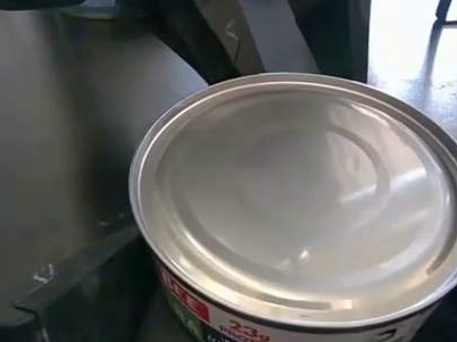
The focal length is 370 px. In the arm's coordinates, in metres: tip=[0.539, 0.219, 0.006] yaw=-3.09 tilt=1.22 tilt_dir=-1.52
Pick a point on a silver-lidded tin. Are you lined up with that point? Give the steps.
Silver-lidded tin: at (304, 218)
Where the gripper would land, going straight down: (306, 241)
Error right in the image ≈ -0.003 m
Error up in the image ≈ -0.013 m, ignoring height (the point only appears above the landing spot because of the viewpoint)
Image right, in the arm's axes = (cos(yaw), sin(yaw)) = (cos(-3.09), sin(-3.09)) = (-0.999, -0.052)
Image up, in the arm's axes = (-sin(yaw), cos(yaw)) = (0.052, -0.999)
Move = error right · image right + error up · image up = -0.003 · (-0.999, -0.052) + (-0.013) · (0.052, -0.999) = (0.002, 0.013) m
Target = tip + move = (0.539, 0.219) + (0.002, 0.013) = (0.541, 0.232) m
Distance to move = √(0.002² + 0.013²) = 0.013 m
Lined up (within 0.02 m)? 0.013 < 0.02, so yes
